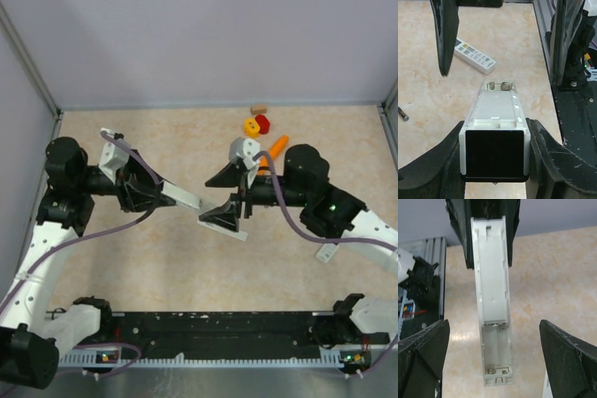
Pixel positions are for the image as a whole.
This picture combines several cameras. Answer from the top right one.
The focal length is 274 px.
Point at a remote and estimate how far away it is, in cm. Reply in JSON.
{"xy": [496, 110], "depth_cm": 13.8}
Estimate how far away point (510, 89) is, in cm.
18.5
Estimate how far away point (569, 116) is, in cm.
56.0
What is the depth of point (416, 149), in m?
0.50
